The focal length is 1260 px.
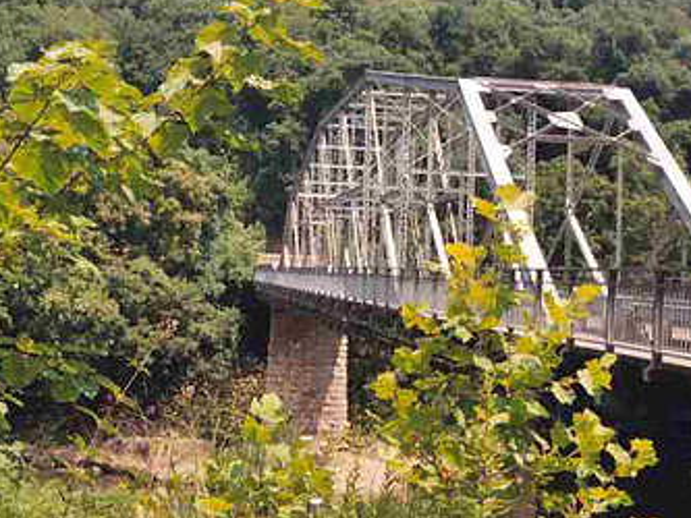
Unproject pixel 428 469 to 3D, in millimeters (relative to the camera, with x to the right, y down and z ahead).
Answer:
(310, 789, 4770)

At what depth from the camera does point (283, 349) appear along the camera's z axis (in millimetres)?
46071

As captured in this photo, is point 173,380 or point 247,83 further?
point 173,380

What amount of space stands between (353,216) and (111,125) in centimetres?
4037

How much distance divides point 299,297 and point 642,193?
21.3m

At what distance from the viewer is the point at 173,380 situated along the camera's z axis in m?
41.5

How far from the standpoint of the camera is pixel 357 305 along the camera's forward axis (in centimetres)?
3024

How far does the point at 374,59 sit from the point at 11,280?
6727 centimetres

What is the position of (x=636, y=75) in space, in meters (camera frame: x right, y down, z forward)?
(16.14, -10.21, 69.88)

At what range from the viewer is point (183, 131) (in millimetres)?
4063

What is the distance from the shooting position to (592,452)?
14.8ft

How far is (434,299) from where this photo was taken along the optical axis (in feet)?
70.7

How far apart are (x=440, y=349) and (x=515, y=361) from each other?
30 cm

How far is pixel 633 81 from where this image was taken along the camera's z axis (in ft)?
230

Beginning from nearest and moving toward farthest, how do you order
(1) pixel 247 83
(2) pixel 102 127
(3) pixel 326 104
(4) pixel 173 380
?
(2) pixel 102 127
(1) pixel 247 83
(4) pixel 173 380
(3) pixel 326 104

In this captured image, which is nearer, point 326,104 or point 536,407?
point 536,407

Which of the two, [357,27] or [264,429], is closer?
[264,429]

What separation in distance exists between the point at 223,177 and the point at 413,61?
29174mm

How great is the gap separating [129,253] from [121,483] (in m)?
36.8

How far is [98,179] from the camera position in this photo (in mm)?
3994

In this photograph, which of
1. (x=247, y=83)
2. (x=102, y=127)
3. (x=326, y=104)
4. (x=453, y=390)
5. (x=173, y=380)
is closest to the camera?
(x=102, y=127)

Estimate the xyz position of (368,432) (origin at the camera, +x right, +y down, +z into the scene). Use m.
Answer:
(0.11, 0.81, 5.93)

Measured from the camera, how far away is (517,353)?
4687mm
